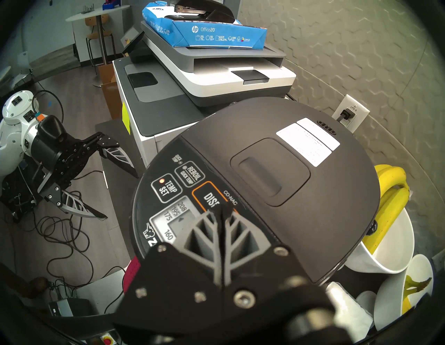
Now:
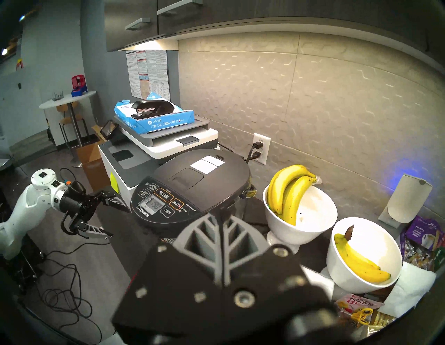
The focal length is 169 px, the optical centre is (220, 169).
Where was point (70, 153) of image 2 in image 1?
[93, 70]
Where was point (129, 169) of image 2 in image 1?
[149, 104]
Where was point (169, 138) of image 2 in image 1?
[220, 65]
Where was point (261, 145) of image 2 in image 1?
[352, 115]
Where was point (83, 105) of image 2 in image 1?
[114, 19]
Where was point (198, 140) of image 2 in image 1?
[267, 81]
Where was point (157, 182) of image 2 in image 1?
[202, 160]
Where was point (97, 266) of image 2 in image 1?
[104, 197]
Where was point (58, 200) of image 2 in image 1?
[30, 143]
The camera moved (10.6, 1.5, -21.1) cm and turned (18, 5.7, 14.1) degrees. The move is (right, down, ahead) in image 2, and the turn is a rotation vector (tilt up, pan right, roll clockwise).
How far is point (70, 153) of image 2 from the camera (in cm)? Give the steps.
In image 1: (93, 70)
Lens distortion: too large to triangulate
Depth ≈ 289.8 cm
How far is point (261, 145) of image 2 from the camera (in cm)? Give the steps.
In image 1: (352, 115)
Lens distortion: too large to triangulate
Depth ≈ 67.0 cm
